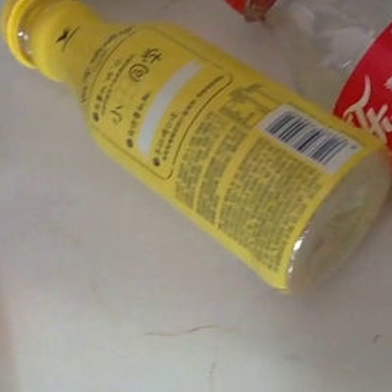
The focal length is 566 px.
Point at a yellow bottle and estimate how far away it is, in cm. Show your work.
Pixel: (203, 135)
Opposite edges: (147, 184), (224, 51)
Span in pixels = sqrt((224 - 147)^2 + (184 - 51)^2) = 154 px
Actual span ≈ 6.1 cm
Distance = focal length * actual span / span in pixels = 566 * 6.1 / 154 = 22.4 cm
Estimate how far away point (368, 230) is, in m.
0.26
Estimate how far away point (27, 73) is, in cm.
32.0
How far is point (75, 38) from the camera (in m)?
0.26
